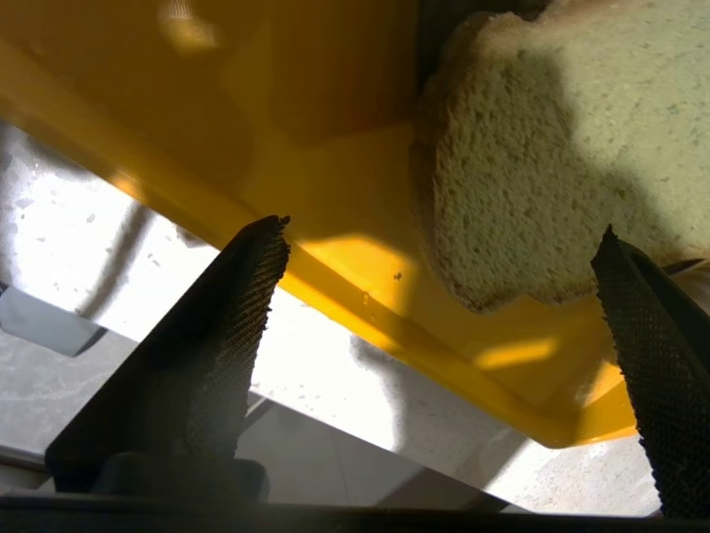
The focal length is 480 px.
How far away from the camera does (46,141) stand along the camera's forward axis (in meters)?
0.120

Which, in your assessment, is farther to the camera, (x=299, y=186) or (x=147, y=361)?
(x=299, y=186)

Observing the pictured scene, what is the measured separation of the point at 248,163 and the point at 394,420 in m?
0.158

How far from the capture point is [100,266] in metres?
0.155

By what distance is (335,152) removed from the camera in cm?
14.9

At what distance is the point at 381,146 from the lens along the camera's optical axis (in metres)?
0.151

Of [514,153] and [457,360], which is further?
[457,360]

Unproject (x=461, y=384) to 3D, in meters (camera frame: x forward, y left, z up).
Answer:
(0.221, -0.050, -0.056)

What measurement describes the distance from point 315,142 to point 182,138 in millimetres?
37

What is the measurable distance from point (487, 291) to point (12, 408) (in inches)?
53.50

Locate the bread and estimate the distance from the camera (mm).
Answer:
(585, 148), 141 mm

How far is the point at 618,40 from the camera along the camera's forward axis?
0.126m

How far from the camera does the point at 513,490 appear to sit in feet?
1.091

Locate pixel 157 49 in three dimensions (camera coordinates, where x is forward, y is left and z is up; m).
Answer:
(0.122, 0.049, 0.054)

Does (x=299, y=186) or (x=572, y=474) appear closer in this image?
(x=299, y=186)

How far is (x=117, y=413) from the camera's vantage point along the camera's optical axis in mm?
69

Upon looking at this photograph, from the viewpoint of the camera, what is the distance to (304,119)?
141 mm

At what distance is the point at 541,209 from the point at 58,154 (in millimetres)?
139
